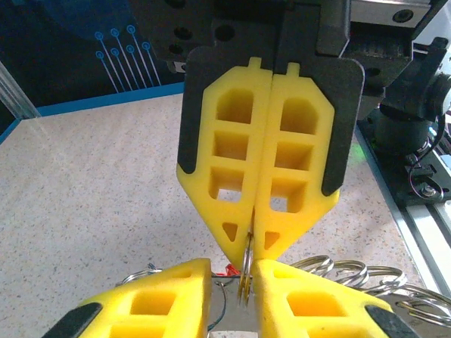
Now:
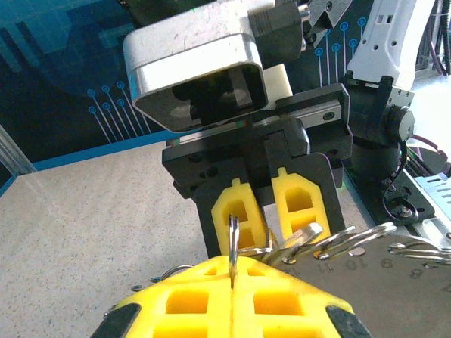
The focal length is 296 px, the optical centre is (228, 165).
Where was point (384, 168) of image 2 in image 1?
[409, 143]
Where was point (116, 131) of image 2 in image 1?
[125, 80]
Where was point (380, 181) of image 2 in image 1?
[404, 156]
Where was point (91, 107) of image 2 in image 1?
[99, 52]
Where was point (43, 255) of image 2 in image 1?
[48, 203]
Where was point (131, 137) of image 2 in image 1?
[139, 88]
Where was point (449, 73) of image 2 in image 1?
out of view
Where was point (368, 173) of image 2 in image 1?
[393, 147]
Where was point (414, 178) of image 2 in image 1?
[440, 156]
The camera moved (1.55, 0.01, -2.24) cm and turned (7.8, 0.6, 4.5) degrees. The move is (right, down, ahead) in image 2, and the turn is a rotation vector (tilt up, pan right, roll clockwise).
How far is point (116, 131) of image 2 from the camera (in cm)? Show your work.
Match in image 1: (125, 80)
Lens distortion: small
Corrected for the turn = (125, 80) rotated by (-7.8, -0.6, -4.5) degrees = (120, 130)
Parallax in x = 120 − 116 = 4 px, too small to triangulate
Depth by eye ≈ 73.2 cm
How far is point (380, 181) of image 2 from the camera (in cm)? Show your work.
Match in image 1: (404, 156)
Lens distortion: small
Corrected for the turn = (404, 156) rotated by (-7.8, -0.6, -4.5) degrees = (401, 183)
Parallax in x = 401 − 380 = 21 px
Pixels from centre = 401 − 228 = 173 px
Depth = (focal length × move right − pixels from centre × move ahead) ÷ parallax = (296 × 1.55 − 173 × (-2.24)) ÷ 21 = (458.8 − (-387.52)) ÷ 21 = 846.32 ÷ 21 = 40.3 cm
